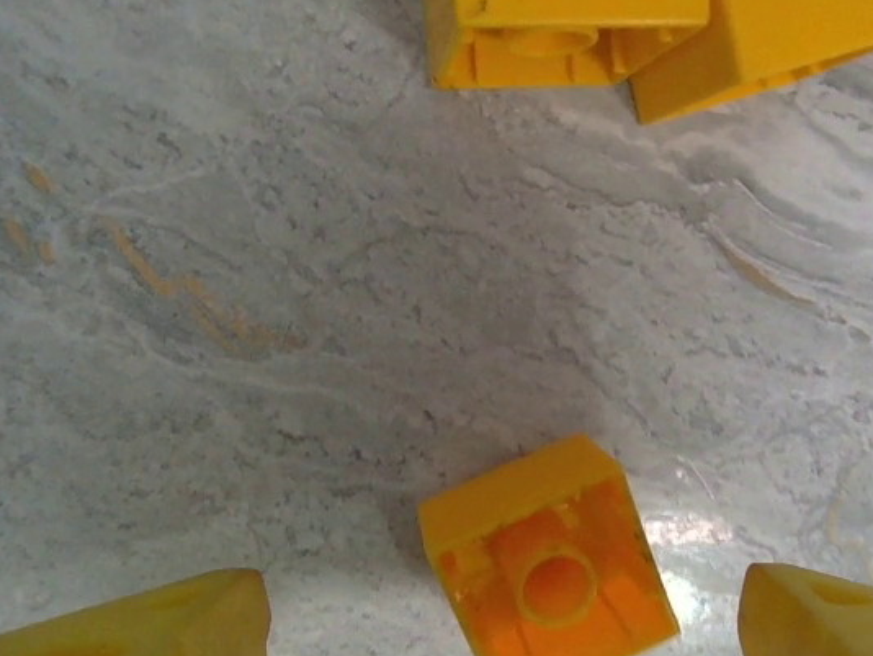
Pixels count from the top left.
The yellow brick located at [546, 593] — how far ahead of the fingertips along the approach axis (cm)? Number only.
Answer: 0.7
